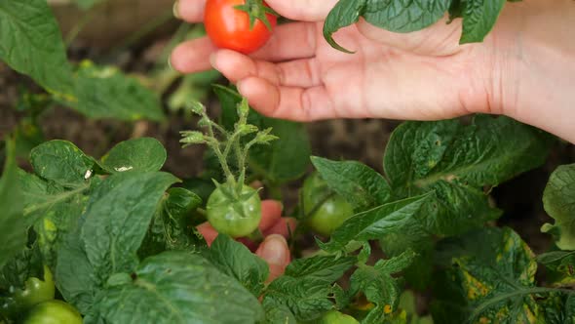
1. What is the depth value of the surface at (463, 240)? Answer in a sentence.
It's 48.2 centimetres away.
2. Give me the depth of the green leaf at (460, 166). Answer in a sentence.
It's about 44.6 centimetres away.
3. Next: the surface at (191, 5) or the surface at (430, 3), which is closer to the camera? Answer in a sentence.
Pretty sure it's the surface at (430, 3).
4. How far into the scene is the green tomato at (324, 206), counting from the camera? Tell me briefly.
45.3 centimetres.
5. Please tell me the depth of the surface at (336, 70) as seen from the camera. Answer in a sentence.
It's roughly 47.3 centimetres from the lens.
